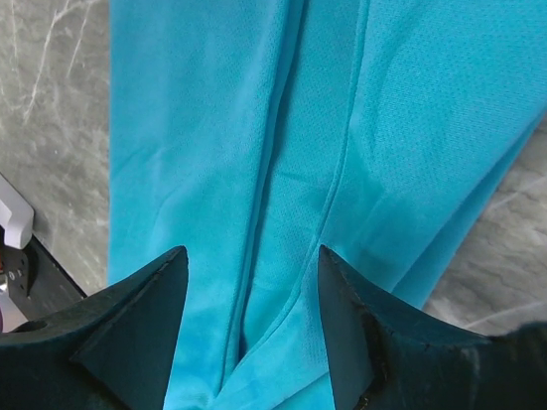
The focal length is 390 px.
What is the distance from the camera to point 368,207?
0.149 meters

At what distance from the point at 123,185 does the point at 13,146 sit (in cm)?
17.7

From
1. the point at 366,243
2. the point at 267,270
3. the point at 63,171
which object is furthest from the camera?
the point at 63,171

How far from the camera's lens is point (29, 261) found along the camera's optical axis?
38.6 cm

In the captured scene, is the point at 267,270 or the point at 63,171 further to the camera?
the point at 63,171

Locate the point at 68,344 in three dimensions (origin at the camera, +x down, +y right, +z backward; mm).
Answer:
(22, -33, -61)

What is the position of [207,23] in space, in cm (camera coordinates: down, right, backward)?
(-8.6, -3.1, -18.5)

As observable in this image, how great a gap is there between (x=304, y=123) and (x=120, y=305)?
11.5cm

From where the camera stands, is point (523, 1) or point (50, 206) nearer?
point (523, 1)

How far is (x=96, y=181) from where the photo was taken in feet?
0.948

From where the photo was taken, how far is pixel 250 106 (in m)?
0.180

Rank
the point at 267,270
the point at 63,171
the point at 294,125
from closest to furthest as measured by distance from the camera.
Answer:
the point at 294,125 → the point at 267,270 → the point at 63,171

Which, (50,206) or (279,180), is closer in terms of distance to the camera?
(279,180)

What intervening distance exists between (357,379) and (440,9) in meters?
0.107

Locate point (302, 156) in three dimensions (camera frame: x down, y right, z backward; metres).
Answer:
(-0.022, 0.013, -0.179)

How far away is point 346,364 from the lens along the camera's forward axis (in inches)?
3.65

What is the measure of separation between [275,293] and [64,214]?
0.225m

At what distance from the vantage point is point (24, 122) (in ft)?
1.073

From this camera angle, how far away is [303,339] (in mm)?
192

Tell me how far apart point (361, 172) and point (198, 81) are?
10.2 centimetres

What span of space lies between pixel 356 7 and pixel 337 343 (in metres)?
0.120

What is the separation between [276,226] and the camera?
7.83 inches

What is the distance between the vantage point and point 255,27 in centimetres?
16.9
